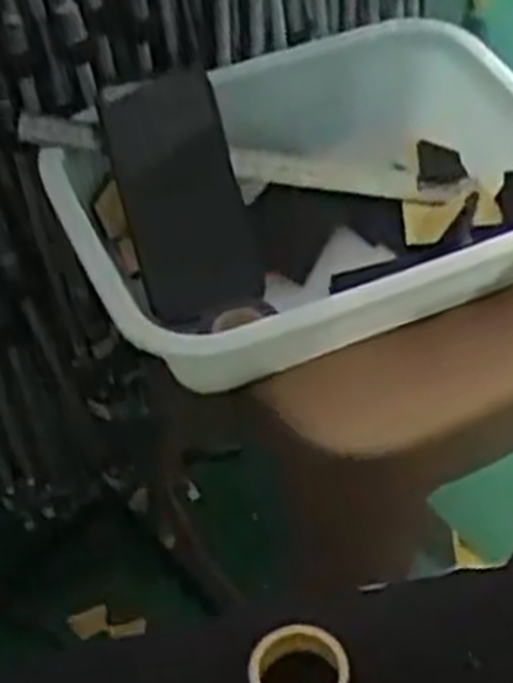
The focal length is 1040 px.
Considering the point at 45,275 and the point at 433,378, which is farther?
the point at 45,275

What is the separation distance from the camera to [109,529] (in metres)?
1.09

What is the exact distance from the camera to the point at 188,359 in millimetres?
607

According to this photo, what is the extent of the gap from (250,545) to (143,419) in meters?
0.23

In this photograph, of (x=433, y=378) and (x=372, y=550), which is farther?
(x=372, y=550)

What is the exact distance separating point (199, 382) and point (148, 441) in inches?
16.25

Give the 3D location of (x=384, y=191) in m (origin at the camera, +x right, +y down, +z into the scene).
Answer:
(0.095, -0.110, 0.792)

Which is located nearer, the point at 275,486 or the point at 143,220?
the point at 143,220

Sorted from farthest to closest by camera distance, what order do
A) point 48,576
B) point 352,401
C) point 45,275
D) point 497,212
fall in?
point 48,576, point 45,275, point 497,212, point 352,401

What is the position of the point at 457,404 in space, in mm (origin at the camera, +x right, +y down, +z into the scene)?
(127, 40, 654)

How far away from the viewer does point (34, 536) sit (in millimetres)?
1050

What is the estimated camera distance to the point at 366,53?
79.0 cm

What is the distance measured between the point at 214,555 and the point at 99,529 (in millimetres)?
139

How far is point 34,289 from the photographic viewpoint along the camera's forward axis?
2.869ft

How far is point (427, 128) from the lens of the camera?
793 mm

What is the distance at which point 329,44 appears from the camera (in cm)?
78.7

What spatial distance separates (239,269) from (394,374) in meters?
0.18

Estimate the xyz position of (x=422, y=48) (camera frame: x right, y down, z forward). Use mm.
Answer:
(122, -211, 794)

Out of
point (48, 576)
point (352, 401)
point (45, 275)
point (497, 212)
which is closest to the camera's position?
point (352, 401)

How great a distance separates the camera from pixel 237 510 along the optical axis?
112.8 centimetres

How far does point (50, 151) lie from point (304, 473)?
52.8cm

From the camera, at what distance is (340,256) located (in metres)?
0.73

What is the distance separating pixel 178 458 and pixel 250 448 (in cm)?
7.9
